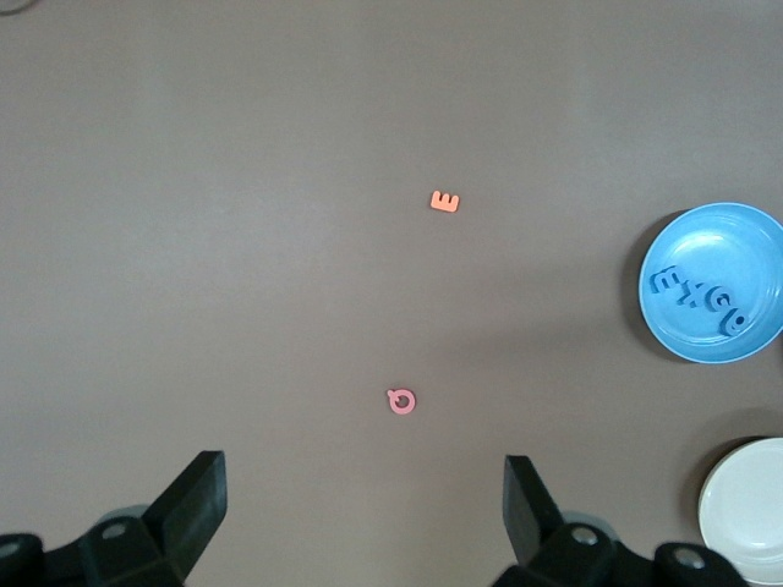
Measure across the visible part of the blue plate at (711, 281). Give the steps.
Physical size ≈ 19.7 cm
Opposite edges: (710, 204), (710, 362)
Apparent size = 362 - 204 = 158 px
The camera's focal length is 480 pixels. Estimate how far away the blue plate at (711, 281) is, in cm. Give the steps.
Distance from the camera = focal length · physical size / apparent size = 480 · 19.7 / 158 = 59.8 cm
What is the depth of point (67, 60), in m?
0.574
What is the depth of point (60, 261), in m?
0.598
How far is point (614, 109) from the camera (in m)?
0.580
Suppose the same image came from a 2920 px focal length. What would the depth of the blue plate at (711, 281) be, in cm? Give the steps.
Distance from the camera = focal length · physical size / apparent size = 2920 · 19.7 / 158 = 364.1 cm
